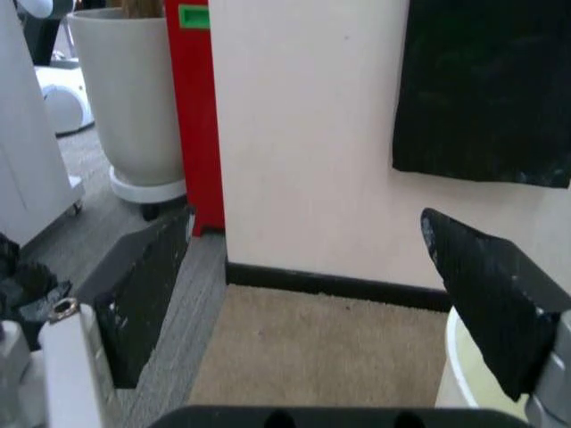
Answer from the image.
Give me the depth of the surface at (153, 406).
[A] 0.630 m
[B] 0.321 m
A
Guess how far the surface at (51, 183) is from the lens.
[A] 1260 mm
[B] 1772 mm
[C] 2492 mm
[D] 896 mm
D
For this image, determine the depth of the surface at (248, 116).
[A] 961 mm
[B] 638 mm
B
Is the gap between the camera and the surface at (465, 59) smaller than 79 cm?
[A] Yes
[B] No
A
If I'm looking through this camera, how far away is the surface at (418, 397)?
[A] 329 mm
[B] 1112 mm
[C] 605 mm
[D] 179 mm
C
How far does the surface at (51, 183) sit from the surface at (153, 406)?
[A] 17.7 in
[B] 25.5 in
B
